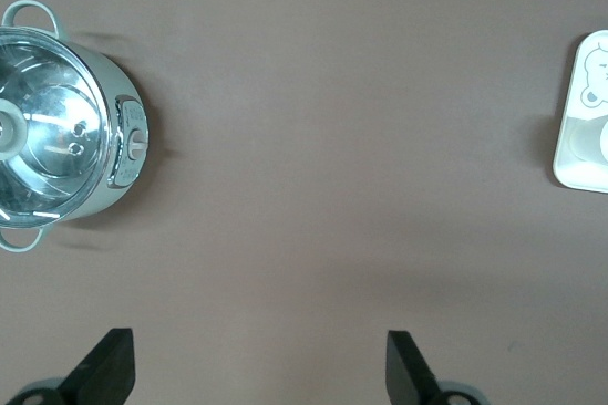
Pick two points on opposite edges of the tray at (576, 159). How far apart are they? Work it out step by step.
True size ≈ 22.3 cm
Edges: (595, 32), (595, 191)
Size in pixels = 191 − 32 = 159 px
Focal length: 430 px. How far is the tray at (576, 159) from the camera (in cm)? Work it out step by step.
Depth = focal length × true size / size in pixels = 430 × 22.3 / 159 = 60.3 cm
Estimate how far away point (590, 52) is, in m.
0.59
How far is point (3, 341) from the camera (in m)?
0.69
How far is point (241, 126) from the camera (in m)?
0.63
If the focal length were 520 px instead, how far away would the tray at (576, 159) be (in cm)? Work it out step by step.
Depth = focal length × true size / size in pixels = 520 × 22.3 / 159 = 72.9 cm
